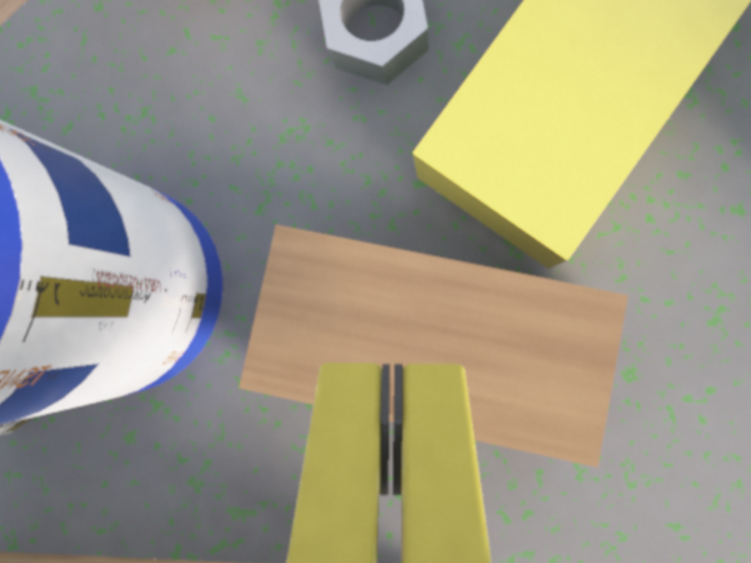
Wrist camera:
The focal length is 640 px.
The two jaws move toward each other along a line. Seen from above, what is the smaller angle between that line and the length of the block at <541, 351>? around 11 degrees
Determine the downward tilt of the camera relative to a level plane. around 83 degrees
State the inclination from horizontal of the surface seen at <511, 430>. around 0 degrees
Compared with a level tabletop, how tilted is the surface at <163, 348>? around 90 degrees
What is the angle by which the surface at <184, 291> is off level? around 90 degrees
